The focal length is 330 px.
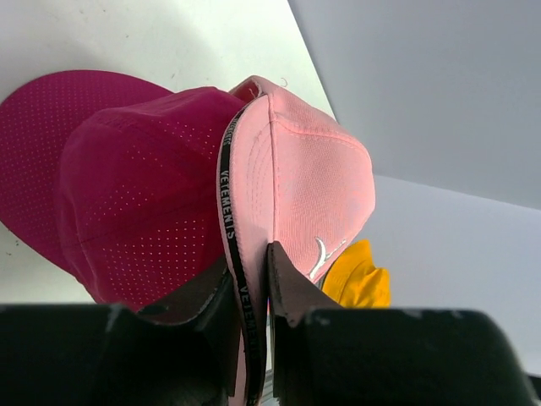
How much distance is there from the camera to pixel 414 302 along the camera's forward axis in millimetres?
1010

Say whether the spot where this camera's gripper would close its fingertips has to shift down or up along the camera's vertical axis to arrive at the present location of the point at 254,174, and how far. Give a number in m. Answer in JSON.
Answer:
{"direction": "up", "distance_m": 0.032}

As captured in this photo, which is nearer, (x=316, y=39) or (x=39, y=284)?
(x=39, y=284)

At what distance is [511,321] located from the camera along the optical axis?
899mm

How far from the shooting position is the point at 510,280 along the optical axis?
0.92 metres

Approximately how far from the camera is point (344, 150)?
8.61 inches

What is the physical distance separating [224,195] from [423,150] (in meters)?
0.86

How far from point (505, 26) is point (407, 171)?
605 mm

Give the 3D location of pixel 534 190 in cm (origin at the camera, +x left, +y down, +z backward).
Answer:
(-67.0, -4.1, -82.7)

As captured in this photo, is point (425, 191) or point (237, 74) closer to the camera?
point (237, 74)

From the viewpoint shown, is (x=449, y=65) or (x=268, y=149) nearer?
(x=268, y=149)

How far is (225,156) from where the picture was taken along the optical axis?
0.13 metres

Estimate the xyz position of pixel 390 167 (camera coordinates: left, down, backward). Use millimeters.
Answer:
(-384, -126, -1049)

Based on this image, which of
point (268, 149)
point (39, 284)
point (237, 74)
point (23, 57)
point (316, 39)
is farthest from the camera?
point (316, 39)

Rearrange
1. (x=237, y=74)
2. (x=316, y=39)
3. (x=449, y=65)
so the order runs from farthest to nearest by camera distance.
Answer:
(x=316, y=39), (x=449, y=65), (x=237, y=74)

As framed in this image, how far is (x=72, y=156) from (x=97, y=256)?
0.232 feet

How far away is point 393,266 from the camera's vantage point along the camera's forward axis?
41.80 inches

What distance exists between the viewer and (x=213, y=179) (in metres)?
0.18

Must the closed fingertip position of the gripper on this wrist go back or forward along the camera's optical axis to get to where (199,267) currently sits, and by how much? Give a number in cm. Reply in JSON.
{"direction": "forward", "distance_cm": 2.7}

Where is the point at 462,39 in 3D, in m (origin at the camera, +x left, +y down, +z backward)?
(-0.289, -0.249, -0.489)

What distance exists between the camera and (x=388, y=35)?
1.767 ft

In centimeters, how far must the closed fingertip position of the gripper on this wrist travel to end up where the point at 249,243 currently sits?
2.4

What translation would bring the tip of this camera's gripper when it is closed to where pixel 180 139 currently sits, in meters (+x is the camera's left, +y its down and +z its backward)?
(0.043, -0.054, -0.033)

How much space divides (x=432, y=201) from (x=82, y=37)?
1.05 meters

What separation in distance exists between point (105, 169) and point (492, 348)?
8.06 inches

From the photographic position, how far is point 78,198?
20.2cm

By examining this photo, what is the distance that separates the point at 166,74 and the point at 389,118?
0.57 m
